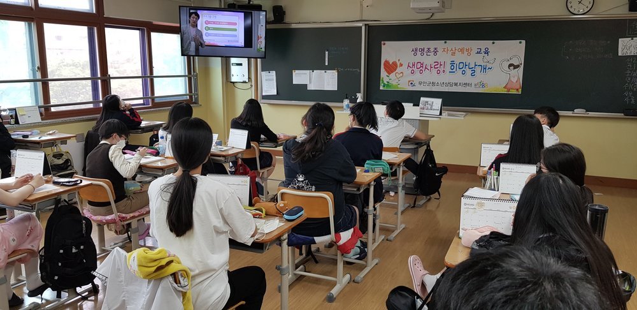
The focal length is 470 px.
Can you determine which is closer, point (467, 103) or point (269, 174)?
point (269, 174)

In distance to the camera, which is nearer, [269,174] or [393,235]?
[393,235]

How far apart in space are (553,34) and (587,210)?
4.85m

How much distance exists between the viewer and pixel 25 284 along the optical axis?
11.0 ft

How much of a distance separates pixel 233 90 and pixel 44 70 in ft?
10.3

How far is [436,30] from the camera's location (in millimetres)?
6703

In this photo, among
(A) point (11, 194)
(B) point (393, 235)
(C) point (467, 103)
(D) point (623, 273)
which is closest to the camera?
(D) point (623, 273)

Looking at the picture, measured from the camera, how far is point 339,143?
316 centimetres

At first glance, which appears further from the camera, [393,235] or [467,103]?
[467,103]

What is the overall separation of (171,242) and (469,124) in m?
5.69

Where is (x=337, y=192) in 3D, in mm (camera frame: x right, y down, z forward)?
(131, 256, 3193)

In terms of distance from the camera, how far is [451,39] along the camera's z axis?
6.64 meters

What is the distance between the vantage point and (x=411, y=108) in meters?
5.61

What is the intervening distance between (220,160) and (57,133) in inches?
94.9

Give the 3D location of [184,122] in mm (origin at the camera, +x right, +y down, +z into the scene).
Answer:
(-597, -146, 2102)

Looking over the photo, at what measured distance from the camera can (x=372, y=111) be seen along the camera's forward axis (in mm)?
4031

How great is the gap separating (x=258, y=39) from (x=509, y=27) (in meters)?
3.58

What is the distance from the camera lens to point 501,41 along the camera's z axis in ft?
21.0

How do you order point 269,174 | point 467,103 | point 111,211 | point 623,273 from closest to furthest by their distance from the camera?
point 623,273, point 111,211, point 269,174, point 467,103

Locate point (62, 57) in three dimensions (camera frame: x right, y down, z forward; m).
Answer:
(-3.28, -1.25, 6.04)

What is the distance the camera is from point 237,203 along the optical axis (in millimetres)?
2102

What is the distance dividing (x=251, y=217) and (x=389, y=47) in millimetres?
5326

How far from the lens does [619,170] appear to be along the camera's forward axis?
6.28 metres
